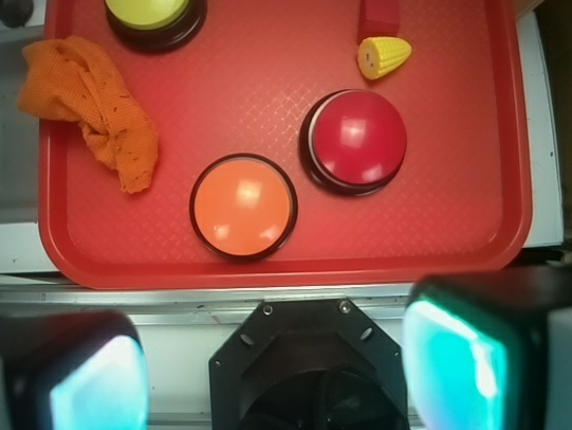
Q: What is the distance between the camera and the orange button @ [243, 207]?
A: 25.4 centimeters
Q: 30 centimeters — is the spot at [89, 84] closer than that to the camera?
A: yes
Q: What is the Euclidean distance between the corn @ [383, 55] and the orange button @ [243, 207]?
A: 15.7 centimeters
